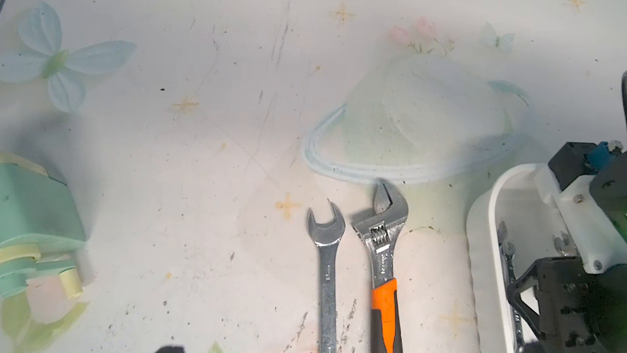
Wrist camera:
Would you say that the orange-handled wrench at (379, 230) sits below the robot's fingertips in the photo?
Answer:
no
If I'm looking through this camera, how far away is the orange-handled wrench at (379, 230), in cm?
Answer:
32.9 centimeters
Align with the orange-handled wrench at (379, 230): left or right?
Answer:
right
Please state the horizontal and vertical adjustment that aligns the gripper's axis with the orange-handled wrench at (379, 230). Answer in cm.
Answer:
right by 2.5 centimeters / down by 12.5 centimeters
